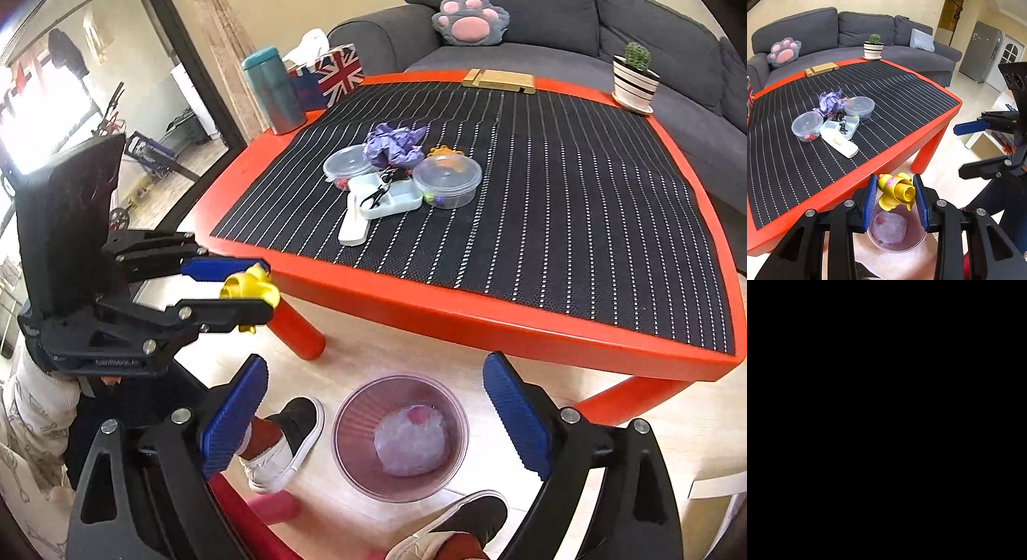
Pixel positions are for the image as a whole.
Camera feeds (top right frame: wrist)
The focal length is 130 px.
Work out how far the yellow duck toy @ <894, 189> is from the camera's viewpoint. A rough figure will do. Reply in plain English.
The yellow duck toy @ <894, 189> is at a depth of 0.10 meters.
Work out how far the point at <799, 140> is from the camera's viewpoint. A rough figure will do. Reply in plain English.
The point at <799, 140> is at a depth of 0.20 meters.
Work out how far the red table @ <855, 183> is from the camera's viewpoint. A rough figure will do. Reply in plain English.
The red table @ <855, 183> is at a depth of 0.17 meters.
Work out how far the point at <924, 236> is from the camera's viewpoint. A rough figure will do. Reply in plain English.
The point at <924, 236> is at a depth of 0.33 meters.
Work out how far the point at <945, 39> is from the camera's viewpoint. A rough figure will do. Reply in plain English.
The point at <945, 39> is at a depth of 2.51 meters.
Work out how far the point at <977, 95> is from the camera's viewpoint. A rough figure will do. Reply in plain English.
The point at <977, 95> is at a depth of 1.85 meters.
